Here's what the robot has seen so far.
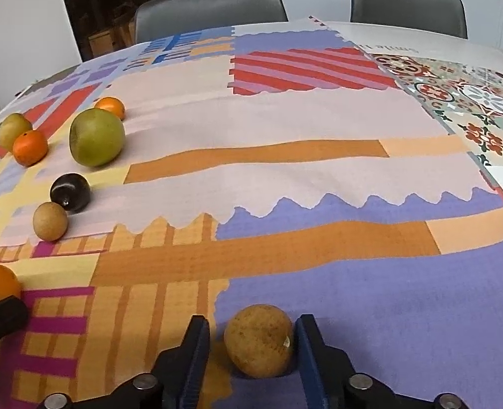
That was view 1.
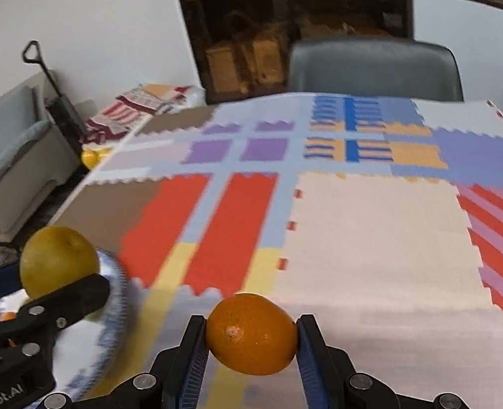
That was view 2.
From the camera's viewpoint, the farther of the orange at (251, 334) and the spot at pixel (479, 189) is the spot at pixel (479, 189).
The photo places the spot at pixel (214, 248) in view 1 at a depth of 6.3 inches.
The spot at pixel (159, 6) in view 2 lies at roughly 50.5 inches from the camera.
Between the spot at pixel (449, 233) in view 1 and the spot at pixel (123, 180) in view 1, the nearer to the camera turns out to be the spot at pixel (449, 233) in view 1.
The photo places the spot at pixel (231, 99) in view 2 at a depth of 49.7 inches.
